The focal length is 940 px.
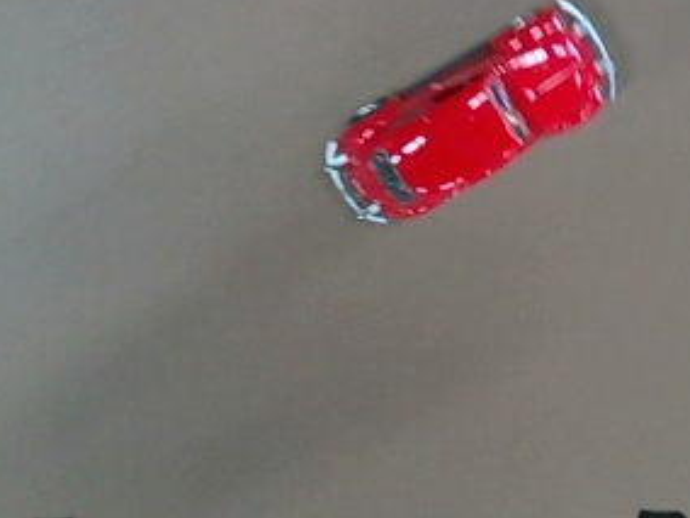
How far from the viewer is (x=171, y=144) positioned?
1.272ft

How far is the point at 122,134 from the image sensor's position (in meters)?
0.387

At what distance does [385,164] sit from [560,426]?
15.7 cm

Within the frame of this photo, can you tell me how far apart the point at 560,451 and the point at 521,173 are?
13.5 cm

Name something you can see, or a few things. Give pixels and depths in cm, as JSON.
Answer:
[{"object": "car", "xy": [470, 110], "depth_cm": 33.9}]

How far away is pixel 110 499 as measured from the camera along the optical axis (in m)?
0.459

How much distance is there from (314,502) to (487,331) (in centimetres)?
11.8

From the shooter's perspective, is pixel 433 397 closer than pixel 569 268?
No

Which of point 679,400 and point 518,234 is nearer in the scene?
point 518,234

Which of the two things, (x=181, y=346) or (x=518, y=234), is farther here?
(x=181, y=346)

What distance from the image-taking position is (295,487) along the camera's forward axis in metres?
0.450

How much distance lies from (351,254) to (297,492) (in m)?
0.123

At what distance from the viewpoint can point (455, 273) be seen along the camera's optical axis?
402 mm

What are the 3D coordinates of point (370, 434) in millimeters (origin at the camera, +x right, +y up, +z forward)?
(12, -79, 436)

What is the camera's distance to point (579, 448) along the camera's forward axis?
432 mm

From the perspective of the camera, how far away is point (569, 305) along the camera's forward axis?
0.404m

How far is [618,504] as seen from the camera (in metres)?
0.443

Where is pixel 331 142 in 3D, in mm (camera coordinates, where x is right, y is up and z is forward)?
(-5, 47, 375)
